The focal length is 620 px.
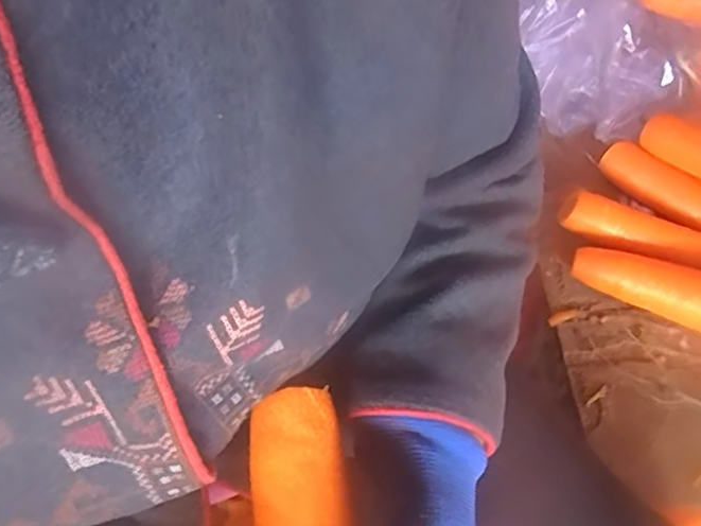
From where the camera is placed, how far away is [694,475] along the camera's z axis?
1.587ft

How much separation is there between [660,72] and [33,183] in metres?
0.638

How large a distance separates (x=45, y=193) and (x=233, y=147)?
5.7cm

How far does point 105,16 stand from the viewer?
0.175 m

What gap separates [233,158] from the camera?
20.6cm

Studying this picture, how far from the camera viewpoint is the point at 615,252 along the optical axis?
56.4 centimetres

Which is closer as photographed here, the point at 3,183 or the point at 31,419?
the point at 3,183

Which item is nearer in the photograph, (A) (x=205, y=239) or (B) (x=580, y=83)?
(A) (x=205, y=239)

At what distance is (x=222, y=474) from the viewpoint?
0.347m

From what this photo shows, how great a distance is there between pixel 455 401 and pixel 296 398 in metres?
0.071

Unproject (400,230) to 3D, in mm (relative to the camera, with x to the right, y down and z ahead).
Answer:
(21, -14, 266)

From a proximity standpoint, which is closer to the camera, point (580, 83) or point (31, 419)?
point (31, 419)

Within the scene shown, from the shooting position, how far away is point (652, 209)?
606 millimetres

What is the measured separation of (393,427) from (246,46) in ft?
0.585

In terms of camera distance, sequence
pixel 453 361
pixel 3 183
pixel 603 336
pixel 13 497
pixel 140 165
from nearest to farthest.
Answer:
pixel 3 183, pixel 140 165, pixel 13 497, pixel 453 361, pixel 603 336

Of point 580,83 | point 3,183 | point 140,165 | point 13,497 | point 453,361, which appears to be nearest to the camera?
point 3,183

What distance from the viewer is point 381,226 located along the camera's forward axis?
0.257m

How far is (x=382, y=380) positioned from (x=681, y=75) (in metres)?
0.518

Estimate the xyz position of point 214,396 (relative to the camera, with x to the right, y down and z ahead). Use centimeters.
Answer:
(-5.6, 5.5, 26.1)

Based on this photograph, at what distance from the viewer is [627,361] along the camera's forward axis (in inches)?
21.32

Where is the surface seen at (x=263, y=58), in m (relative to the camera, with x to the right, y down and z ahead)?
(-0.025, -0.060, 0.184)

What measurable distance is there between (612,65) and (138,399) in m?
0.588

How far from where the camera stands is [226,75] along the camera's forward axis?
0.630 ft
